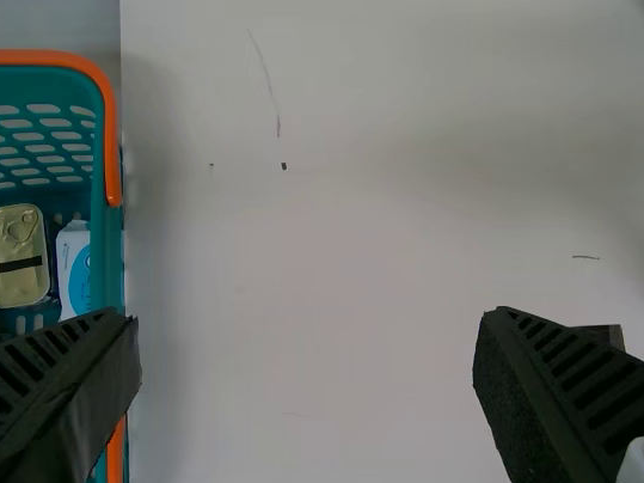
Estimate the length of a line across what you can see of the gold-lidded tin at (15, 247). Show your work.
True size ~ 10.0 cm
Opposite edges: (13, 205), (20, 305)
Size in pixels = sqrt((20 - 13)**2 + (305 - 205)**2) = 100 px
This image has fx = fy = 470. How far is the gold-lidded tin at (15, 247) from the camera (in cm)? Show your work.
Depth = focal length * true size / size in pixels = 470 * 10.0 / 100 = 47.0 cm
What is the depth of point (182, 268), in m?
0.36
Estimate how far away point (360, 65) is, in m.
0.40
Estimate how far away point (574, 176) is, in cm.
39.2
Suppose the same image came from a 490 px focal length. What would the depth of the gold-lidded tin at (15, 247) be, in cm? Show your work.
Depth = focal length * true size / size in pixels = 490 * 10.0 / 100 = 49.0 cm
